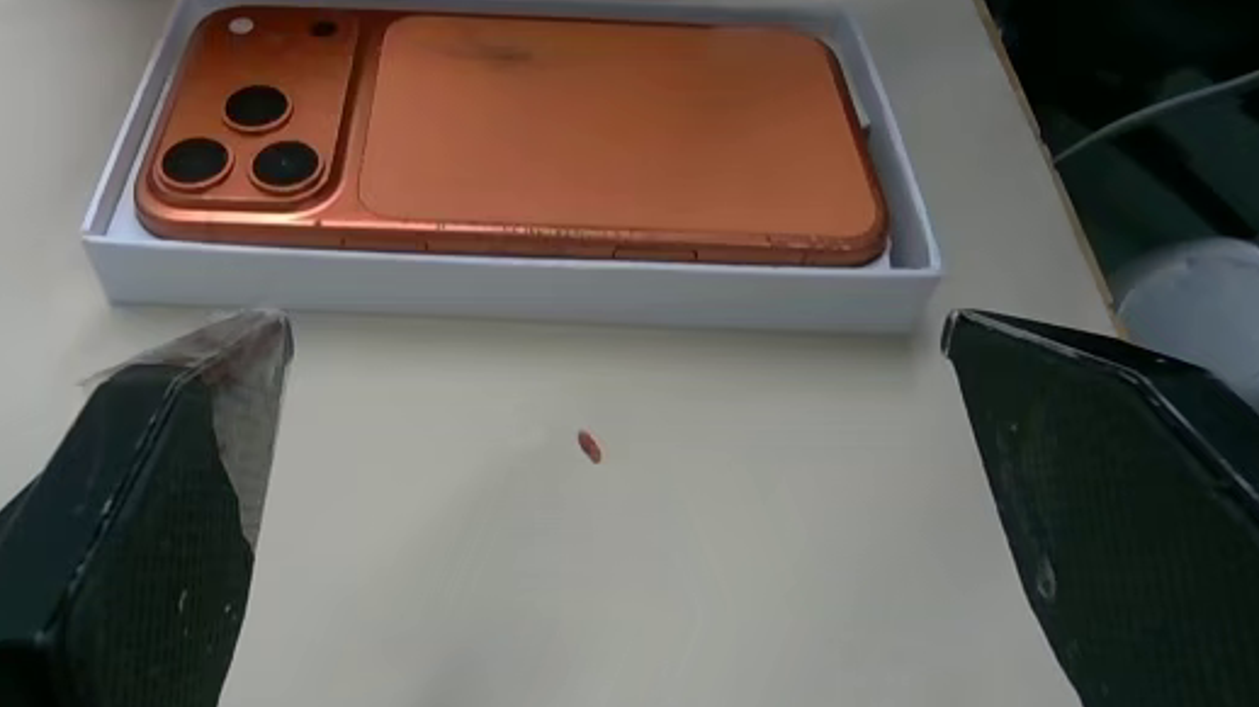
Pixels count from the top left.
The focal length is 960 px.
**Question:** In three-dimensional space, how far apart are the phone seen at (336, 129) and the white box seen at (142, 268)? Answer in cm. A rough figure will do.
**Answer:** 5 centimetres

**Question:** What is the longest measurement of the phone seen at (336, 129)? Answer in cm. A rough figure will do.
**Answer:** 16 centimetres

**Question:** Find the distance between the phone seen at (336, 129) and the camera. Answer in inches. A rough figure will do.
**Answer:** 9 inches

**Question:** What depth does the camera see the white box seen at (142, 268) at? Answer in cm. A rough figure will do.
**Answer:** 21 centimetres

